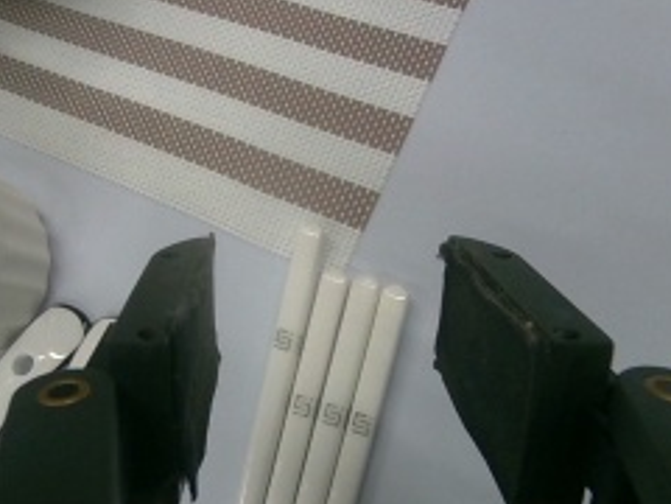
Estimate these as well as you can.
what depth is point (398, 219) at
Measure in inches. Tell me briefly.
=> The camera sees point (398, 219) at a depth of 6.5in.
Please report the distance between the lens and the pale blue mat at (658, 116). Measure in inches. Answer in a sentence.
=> The camera sees the pale blue mat at (658, 116) at a depth of 6.3in.
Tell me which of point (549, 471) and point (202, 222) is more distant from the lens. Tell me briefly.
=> For point (549, 471) versus point (202, 222), the deeper object is point (202, 222).
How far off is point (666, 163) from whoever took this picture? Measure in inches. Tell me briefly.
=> In camera coordinates, point (666, 163) has a depth of 6.2in.
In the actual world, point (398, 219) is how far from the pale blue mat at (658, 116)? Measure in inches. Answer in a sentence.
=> Measured in 3D, the distance from point (398, 219) to the pale blue mat at (658, 116) is 2.7in.
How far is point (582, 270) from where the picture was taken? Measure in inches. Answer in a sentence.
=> From the look of it, point (582, 270) is 6.1in from the camera.
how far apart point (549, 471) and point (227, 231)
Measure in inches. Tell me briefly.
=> The 3D distance between point (549, 471) and point (227, 231) comes to 4.6in.
